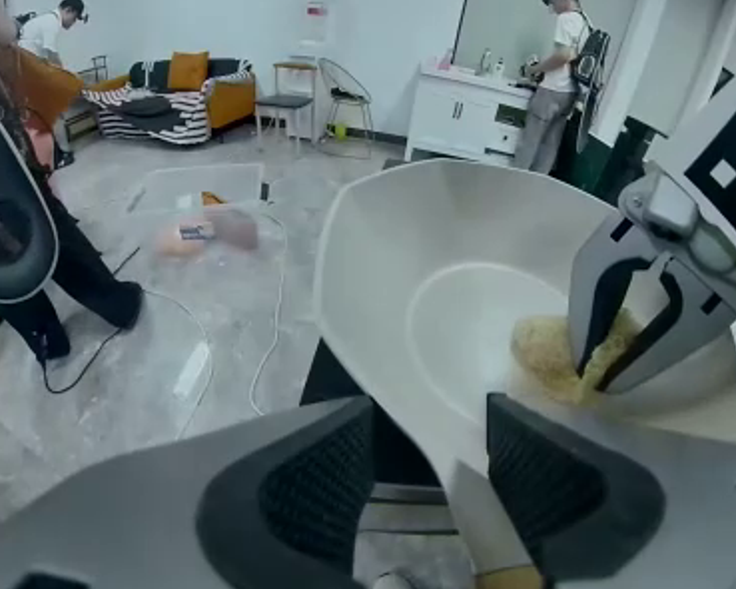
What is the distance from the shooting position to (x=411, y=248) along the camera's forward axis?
0.841 feet

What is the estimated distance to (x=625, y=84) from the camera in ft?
5.647

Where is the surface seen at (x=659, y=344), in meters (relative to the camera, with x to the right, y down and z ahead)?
(0.162, 0.035, 0.124)

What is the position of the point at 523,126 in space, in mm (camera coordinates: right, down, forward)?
(1214, -1334, 1950)

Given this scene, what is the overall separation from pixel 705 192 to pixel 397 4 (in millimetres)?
2943

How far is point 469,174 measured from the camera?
268mm

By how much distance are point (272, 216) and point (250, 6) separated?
7.266 feet

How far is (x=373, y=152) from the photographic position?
244.7cm

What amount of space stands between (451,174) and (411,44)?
2.701 m

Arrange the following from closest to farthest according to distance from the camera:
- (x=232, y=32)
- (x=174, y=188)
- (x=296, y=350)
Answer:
(x=296, y=350), (x=174, y=188), (x=232, y=32)

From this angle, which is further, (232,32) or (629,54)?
(232,32)

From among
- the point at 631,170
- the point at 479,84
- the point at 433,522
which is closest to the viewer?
the point at 433,522

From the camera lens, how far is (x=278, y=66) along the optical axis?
2060 millimetres

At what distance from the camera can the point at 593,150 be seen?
5.496ft

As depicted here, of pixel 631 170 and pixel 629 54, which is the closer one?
pixel 631 170

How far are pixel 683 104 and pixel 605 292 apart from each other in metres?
3.864

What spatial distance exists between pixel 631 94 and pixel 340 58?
280.0 cm

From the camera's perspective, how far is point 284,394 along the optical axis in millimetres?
1054

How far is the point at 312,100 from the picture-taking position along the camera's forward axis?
213.5cm

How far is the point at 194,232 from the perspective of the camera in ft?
4.191

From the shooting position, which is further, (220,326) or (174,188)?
(174,188)

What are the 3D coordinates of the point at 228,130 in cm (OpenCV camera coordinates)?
(-139.6, -151.1, 257.9)

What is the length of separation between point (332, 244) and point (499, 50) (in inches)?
117.97
